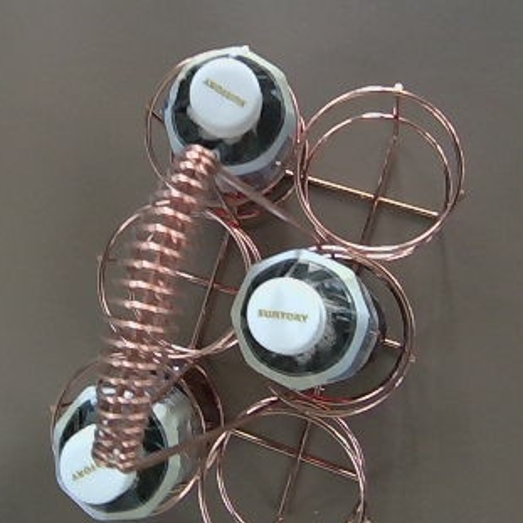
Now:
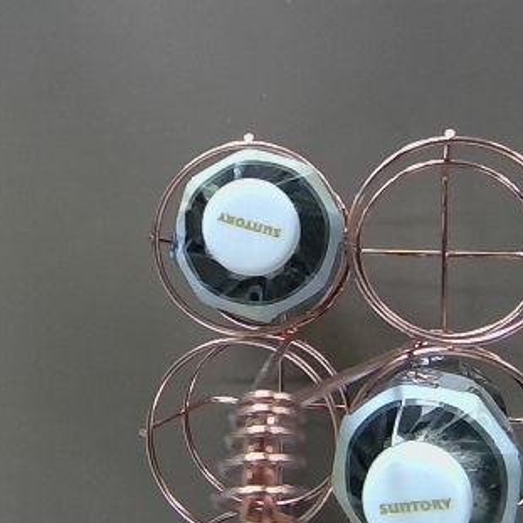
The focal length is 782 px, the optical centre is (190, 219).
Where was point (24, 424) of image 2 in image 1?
[61, 235]
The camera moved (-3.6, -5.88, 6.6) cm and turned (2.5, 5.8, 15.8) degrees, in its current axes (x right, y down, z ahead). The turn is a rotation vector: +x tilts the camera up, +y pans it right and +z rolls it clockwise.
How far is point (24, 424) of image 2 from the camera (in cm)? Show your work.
Match in image 1: (61, 235)
Lens distortion: small
With the camera's turn undone = (61, 235) rotated by (-2.5, -5.8, -15.8) degrees = (-7, 316)
Disparity in y = 316 - 424 = -108 px
Pixels from centre = 316 - 219 = 97 px
Depth = (focal length · move down - pixels from centre · move ahead) / disparity = (782 · (-5.88) - 97 · 6.6) / (-108) = (-4598.16 - 640.2) / (-108) = -5238.36 / (-108) = 48.5 cm
